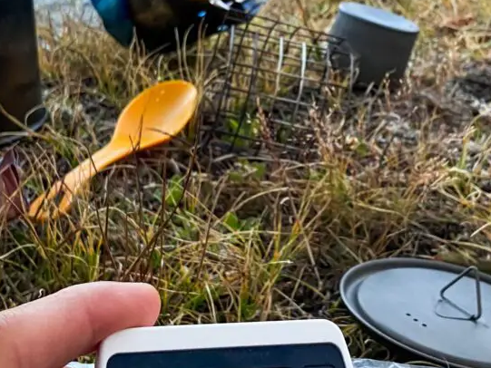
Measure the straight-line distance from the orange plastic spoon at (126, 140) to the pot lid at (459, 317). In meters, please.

roughly 0.19 meters

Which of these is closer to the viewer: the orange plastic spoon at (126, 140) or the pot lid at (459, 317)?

the pot lid

